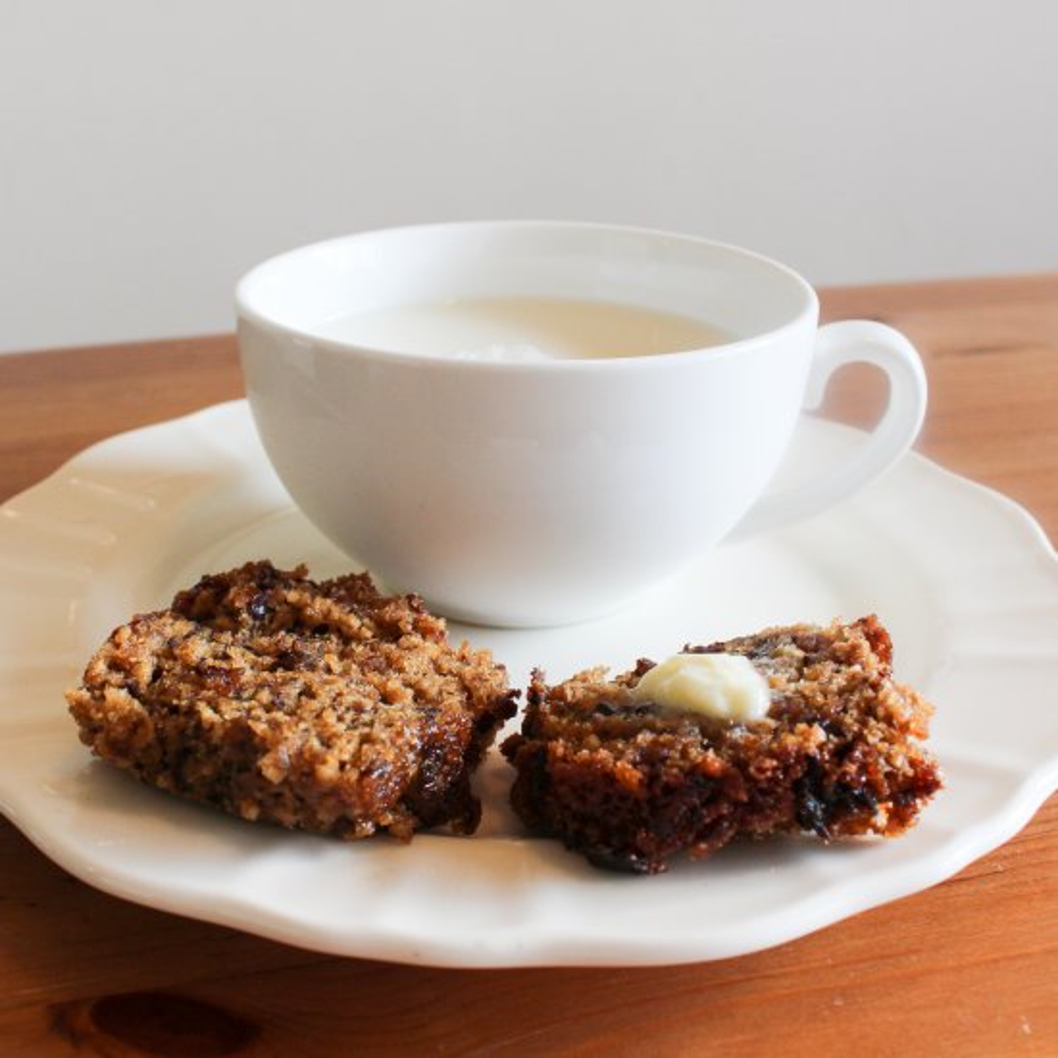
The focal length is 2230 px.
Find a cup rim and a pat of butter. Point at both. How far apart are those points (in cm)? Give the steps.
Cup rim: at (535, 364), depth ≈ 35.5 cm
Pat of butter: at (706, 687), depth ≈ 32.7 cm
Offset across the image ≈ 5.6 cm
Depth offset = 35.5 - 32.7 = 2.8 cm
Straight-line distance = √(offset across the image² + depth offset²) = √(5.6² + 2.8²) = 6.3 cm
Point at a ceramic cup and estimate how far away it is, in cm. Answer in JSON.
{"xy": [549, 429], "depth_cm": 36.0}
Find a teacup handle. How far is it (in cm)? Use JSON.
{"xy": [880, 439], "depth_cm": 41.0}
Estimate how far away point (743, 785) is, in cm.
31.2
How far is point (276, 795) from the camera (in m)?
0.316
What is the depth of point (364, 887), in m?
0.307
